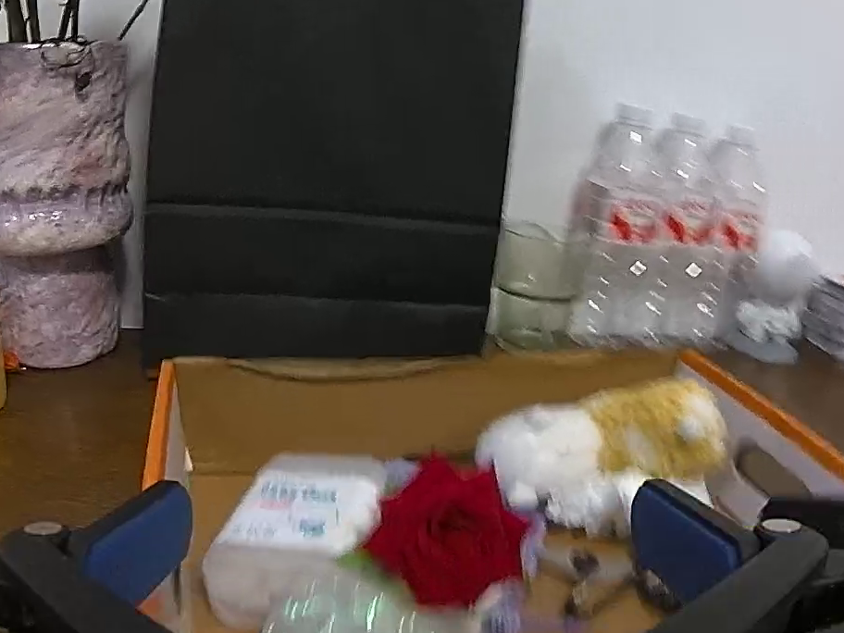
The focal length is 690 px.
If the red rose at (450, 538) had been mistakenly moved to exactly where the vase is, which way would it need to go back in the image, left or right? right
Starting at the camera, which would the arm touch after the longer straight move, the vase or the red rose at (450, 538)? the vase
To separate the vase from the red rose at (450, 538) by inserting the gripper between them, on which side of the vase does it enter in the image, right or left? right
